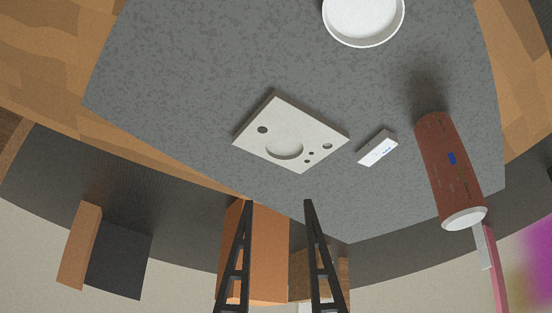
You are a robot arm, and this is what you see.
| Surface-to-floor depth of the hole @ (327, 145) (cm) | 0.5 cm |
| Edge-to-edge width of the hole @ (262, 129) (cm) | 1.2 cm |
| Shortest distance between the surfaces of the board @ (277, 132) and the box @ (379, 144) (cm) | 3.4 cm |
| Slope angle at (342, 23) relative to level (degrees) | 0 degrees |
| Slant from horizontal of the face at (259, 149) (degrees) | 0 degrees |
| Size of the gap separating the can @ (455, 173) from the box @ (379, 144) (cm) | 2.3 cm |
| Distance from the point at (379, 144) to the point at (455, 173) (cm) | 10.6 cm |
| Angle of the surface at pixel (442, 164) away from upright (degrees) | 0 degrees |
